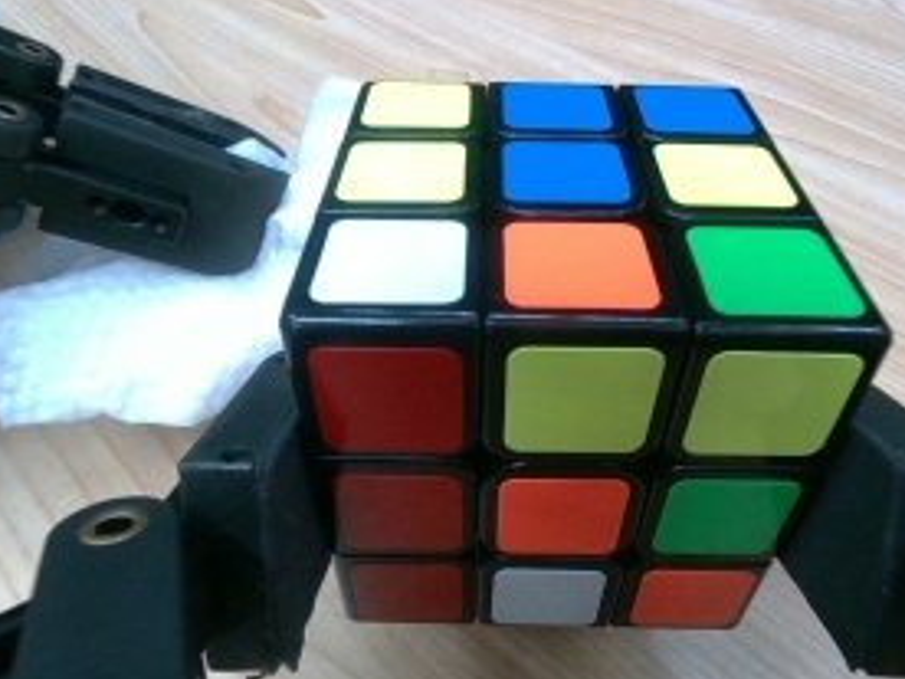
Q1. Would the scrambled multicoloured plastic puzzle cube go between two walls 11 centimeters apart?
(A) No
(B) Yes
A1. B

